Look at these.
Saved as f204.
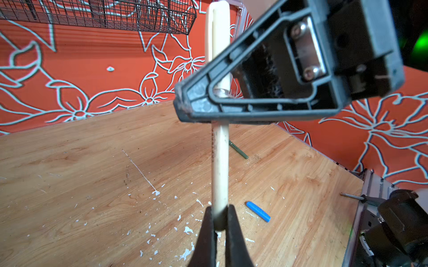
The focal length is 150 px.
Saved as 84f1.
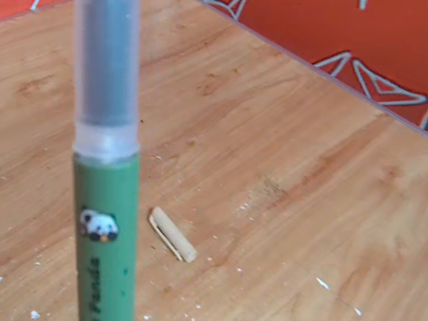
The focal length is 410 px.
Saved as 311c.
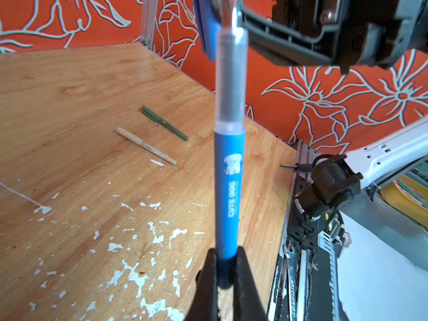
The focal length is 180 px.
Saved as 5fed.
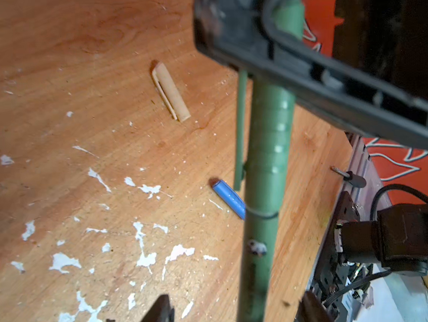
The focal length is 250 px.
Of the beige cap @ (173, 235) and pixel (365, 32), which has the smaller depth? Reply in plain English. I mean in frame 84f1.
Of the beige cap @ (173, 235) and pixel (365, 32), nearest the camera position is the beige cap @ (173, 235).
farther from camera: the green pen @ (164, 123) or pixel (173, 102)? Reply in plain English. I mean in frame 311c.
Of the two, the green pen @ (164, 123) and pixel (173, 102), the farther is pixel (173, 102).
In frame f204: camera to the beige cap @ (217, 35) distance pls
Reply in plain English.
From where the picture was taken, the beige cap @ (217, 35) is about 8.4 centimeters away.
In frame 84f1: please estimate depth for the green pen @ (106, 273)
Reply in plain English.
The z-distance from the camera to the green pen @ (106, 273) is 7.3 centimeters.
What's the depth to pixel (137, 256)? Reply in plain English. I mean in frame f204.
Pixel (137, 256) sits 25.8 centimeters from the camera.
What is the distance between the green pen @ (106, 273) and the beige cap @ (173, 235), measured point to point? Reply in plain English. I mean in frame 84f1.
The vector from the green pen @ (106, 273) to the beige cap @ (173, 235) has a length of 31.1 centimeters.
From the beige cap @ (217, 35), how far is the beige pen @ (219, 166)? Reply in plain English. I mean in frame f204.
The vector from the beige cap @ (217, 35) to the beige pen @ (219, 166) has a length of 6.8 centimeters.
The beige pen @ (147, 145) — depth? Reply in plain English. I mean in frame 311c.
The distance between the lens and the beige pen @ (147, 145) is 38.5 centimeters.
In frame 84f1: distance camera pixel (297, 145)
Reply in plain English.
From where the picture was taken, pixel (297, 145) is about 53.3 centimeters away.
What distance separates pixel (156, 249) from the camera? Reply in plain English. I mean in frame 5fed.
Looking through the camera, pixel (156, 249) is about 22.2 centimeters away.
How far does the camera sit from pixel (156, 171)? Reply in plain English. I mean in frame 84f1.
Along the camera's viewing axis, pixel (156, 171) is 44.3 centimeters out.
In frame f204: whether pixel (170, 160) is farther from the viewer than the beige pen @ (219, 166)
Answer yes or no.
yes
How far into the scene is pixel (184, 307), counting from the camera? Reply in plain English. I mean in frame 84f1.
The camera's distance to pixel (184, 307) comes out to 34.6 centimeters.
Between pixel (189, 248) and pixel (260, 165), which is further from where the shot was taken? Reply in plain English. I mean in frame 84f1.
Of pixel (260, 165) and pixel (189, 248), the one with the larger depth is pixel (260, 165).
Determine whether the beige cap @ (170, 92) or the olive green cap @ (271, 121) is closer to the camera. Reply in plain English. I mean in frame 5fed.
In the depth comparison of the beige cap @ (170, 92) and the olive green cap @ (271, 121), the closer one is the olive green cap.
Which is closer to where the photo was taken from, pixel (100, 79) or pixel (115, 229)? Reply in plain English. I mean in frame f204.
Of pixel (100, 79) and pixel (115, 229), the shallower in depth is pixel (115, 229).
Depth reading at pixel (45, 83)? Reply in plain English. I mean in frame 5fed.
Pixel (45, 83) is at a depth of 19.7 centimeters.
